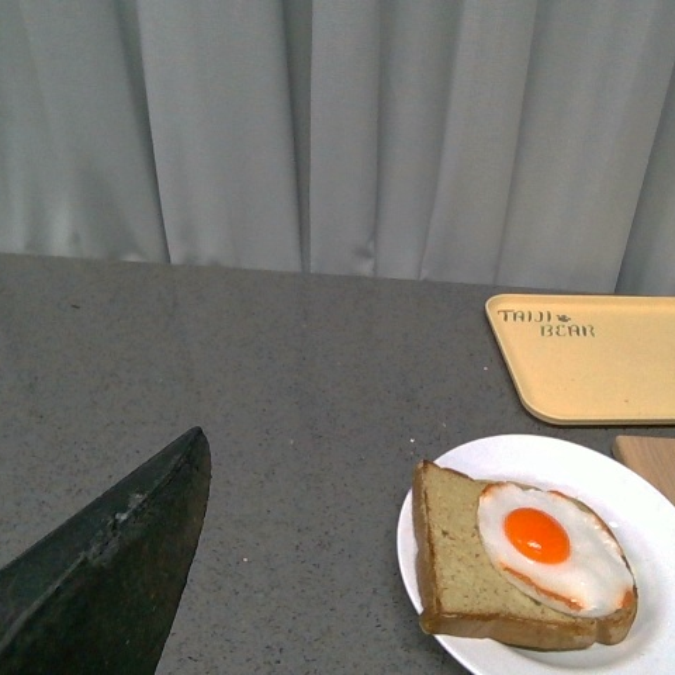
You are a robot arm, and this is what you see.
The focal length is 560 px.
(1) How much more must the gripper move forward for its fingers to be level with the plate at <663, 636>?
(A) 22.7 centimeters (B) 12.0 centimeters
Solution: (B) 12.0 centimeters
(2) is the gripper right of the plate at <663, 636>
(A) Yes (B) No
Solution: (B) No
